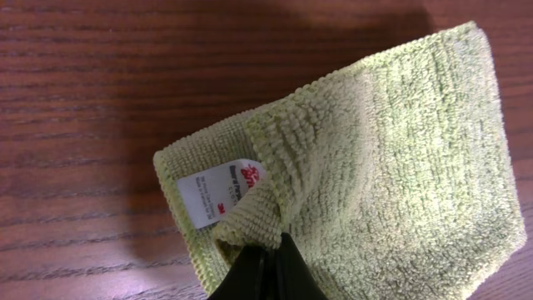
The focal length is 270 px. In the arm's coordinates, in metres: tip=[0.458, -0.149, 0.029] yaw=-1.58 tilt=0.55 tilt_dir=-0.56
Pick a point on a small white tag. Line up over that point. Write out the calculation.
Small white tag: pixel (213, 188)
Spot straight below the gripper: (242, 219)
Offset right in the image ~ -0.018 m
Offset up in the image ~ 0.019 m
Image right, in the arm's axes = (cos(yaw), sin(yaw)) = (cos(-1.58), sin(-1.58)) = (-0.009, -1.000)
Image up, in the arm's axes = (-sin(yaw), cos(yaw)) = (1.000, -0.009)
Move = offset right * image right + offset up * image up = -0.018 * (-0.009, -1.000) + 0.019 * (1.000, -0.009) = (0.019, 0.018) m
Goal = tip + move = (0.458, -0.149) + (0.019, 0.018) = (0.477, -0.131) m
Length of the move = sqrt(0.019**2 + 0.018**2) = 0.026 m
Lined up before the move (within 0.02 m)? 0.026 >= 0.02, so no
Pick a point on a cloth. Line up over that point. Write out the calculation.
Cloth: pixel (386, 190)
Spot straight below the gripper: (242, 219)
Offset right in the image ~ 0.057 m
Offset up in the image ~ 0.017 m
Image right, in the arm's axes = (cos(yaw), sin(yaw)) = (cos(-1.58), sin(-1.58)) = (-0.009, -1.000)
Image up, in the arm's axes = (-sin(yaw), cos(yaw)) = (1.000, -0.009)
Move = offset right * image right + offset up * image up = 0.057 * (-0.009, -1.000) + 0.017 * (1.000, -0.009) = (0.016, -0.057) m
Goal = tip + move = (0.458, -0.149) + (0.016, -0.057) = (0.474, -0.206) m
Length of the move = sqrt(0.016**2 + (-0.057)**2) = 0.059 m
Lined up before the move (within 0.02 m)? 0.059 >= 0.02, so no
